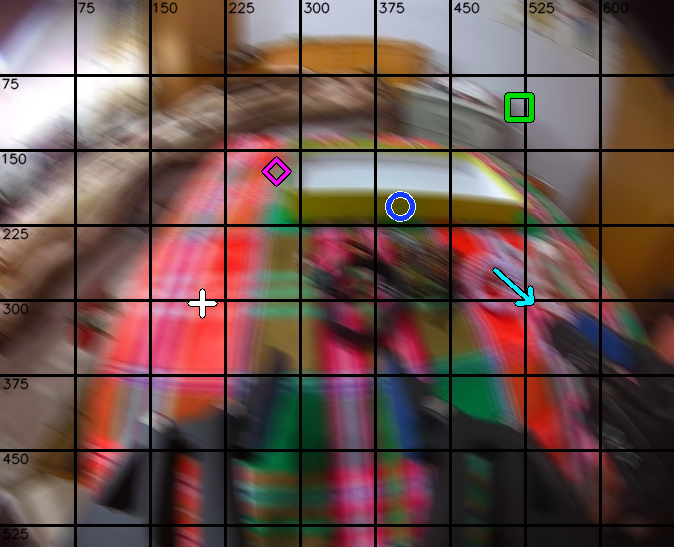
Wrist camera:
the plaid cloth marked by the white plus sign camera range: 17.4 cm
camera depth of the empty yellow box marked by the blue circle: 23.3 cm
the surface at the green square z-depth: 79.8 cm
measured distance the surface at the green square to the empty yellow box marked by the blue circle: 133.7 cm
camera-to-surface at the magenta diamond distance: 32.0 cm
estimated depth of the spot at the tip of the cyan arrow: 18.4 cm
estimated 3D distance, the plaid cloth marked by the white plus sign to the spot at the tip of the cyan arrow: 27.5 cm
